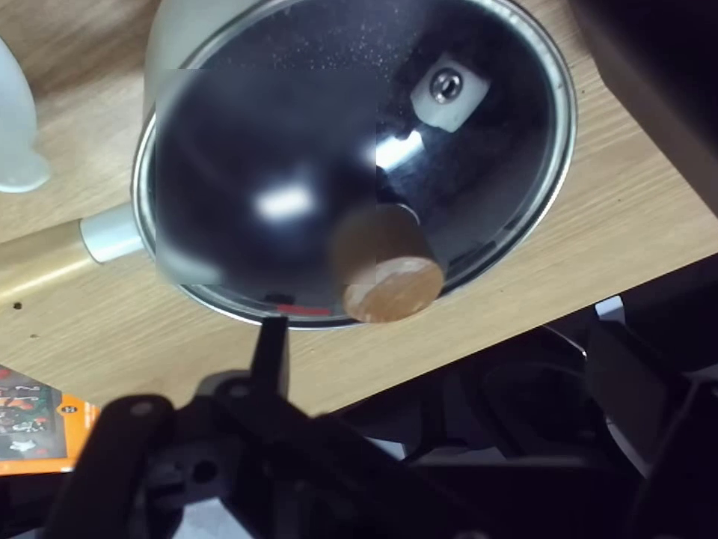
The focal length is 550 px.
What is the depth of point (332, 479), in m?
0.08
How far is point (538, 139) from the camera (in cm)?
20.3
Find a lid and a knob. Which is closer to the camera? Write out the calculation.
Lid: pixel (496, 172), depth ≈ 21.1 cm
Knob: pixel (393, 290), depth ≈ 18.1 cm
Comparison: 18.1 < 21.1
Answer: knob
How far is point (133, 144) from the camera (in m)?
0.27
